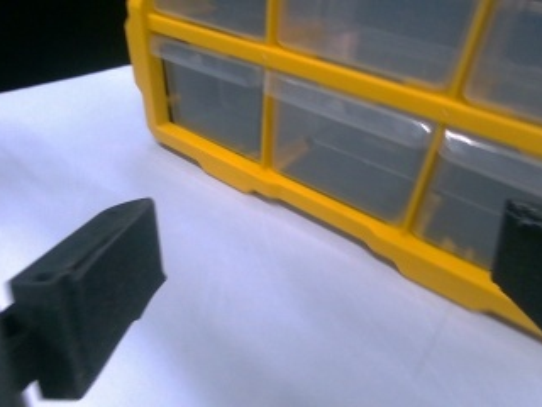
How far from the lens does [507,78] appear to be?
165 mm

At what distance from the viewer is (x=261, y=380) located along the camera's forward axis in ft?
0.621

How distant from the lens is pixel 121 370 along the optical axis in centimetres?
19.1

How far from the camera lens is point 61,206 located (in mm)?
290

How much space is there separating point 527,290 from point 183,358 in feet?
0.554

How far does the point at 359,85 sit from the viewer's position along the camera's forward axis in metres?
0.208

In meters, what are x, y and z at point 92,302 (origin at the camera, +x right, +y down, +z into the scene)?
(-0.032, 0.018, 0.068)

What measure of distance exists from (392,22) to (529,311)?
162mm

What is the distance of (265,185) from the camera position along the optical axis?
0.965ft

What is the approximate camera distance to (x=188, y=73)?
1.009ft

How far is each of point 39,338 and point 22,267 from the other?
209 millimetres

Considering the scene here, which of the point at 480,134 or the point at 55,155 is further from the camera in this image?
the point at 55,155

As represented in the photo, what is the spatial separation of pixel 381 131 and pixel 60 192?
9.93 inches

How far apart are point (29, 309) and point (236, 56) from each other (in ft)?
0.758

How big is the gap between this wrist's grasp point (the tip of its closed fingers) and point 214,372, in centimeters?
12.3

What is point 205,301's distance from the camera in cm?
22.8

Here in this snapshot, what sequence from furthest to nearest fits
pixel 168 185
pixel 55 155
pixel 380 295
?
pixel 55 155
pixel 168 185
pixel 380 295

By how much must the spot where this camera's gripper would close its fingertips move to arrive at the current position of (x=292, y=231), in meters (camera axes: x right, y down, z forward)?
(0.000, 0.015, 0.170)

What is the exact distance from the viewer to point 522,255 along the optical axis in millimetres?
80

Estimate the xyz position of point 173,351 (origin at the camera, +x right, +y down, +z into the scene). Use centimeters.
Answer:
(-5.2, 7.9, 20.0)

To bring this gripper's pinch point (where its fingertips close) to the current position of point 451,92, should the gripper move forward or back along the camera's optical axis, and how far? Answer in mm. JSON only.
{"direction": "forward", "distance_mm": 70}

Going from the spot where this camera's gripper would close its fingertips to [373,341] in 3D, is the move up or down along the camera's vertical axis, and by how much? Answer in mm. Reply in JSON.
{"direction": "down", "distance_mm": 74}

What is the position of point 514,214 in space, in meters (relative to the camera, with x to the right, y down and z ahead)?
(0.057, 0.003, 0.082)

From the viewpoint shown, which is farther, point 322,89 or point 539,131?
point 322,89

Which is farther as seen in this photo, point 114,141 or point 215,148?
point 114,141

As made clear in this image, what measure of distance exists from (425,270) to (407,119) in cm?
9.9

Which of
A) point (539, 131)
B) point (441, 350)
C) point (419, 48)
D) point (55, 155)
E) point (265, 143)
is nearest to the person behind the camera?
point (539, 131)
